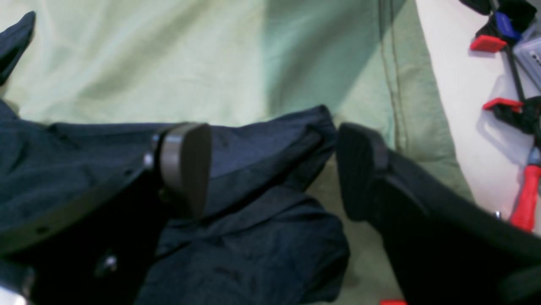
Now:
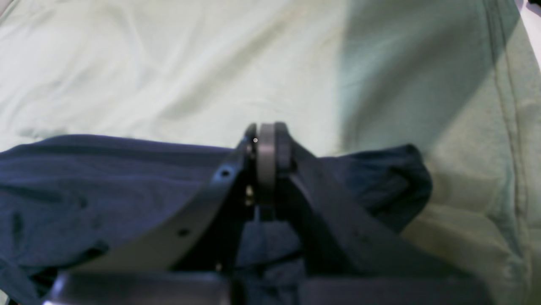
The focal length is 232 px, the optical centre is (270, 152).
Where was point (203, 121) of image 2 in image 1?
[134, 99]
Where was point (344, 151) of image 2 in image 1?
[270, 115]
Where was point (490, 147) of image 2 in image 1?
[379, 103]
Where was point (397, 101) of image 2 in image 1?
[311, 71]
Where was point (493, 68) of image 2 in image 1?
[380, 43]
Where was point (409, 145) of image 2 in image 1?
[321, 105]
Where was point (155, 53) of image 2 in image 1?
[67, 29]
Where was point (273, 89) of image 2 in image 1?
[203, 64]
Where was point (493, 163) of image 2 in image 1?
[381, 115]
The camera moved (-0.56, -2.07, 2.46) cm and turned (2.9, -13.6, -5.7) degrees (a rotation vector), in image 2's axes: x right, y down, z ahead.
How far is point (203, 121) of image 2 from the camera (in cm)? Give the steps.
Same point in image 1: (134, 99)
Lens distortion: small
With the camera's turn undone = (134, 99) rotated by (-2.9, 13.6, 5.7) degrees = (206, 106)
Shift in y = 106 - 121 = -15 px
Pixels from centre = 106 - 152 = -46 px
Depth = (focal length × move down - pixels from centre × move ahead) / shift = (232 × (-2.07) - (-46) × 2.46) / (-15) = (-480.24 - (-113.16)) / (-15) = -367.08 / (-15) = 24.5 cm
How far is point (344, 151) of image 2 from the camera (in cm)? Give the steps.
Same point in image 1: (270, 115)
Lens distortion: small
With the camera's turn undone = (270, 115) rotated by (-2.9, 13.6, 5.7) degrees = (329, 129)
Shift in y = 129 - 151 = -22 px
Pixels from centre = 129 - 152 = -23 px
Depth = (focal length × move down - pixels from centre × move ahead) / shift = (232 × (-2.07) - (-23) × 2.46) / (-22) = (-480.24 - (-56.58)) / (-22) = -423.66 / (-22) = 19.3 cm
